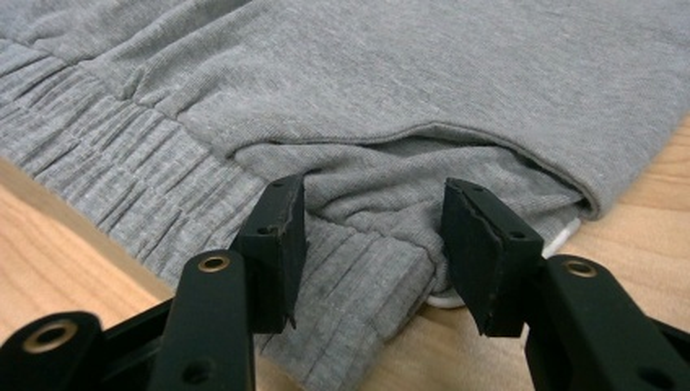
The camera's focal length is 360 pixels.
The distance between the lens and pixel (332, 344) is 3.3 in.
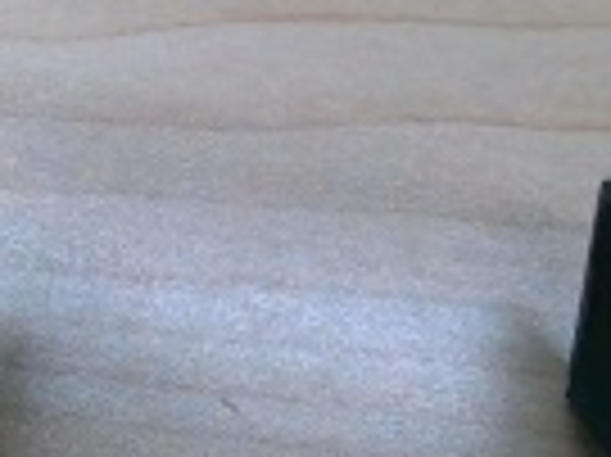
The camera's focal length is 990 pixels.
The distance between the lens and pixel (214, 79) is 4.9 in.
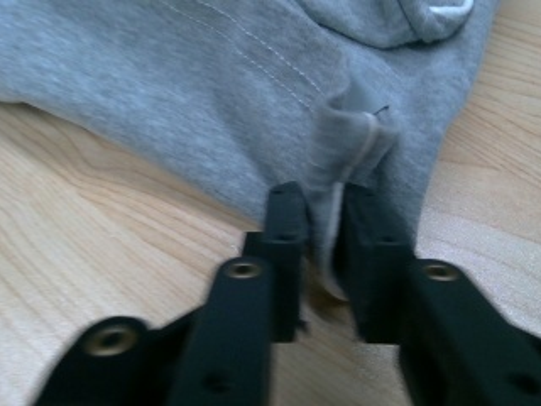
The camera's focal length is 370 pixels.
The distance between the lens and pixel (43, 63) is 4.5 in.
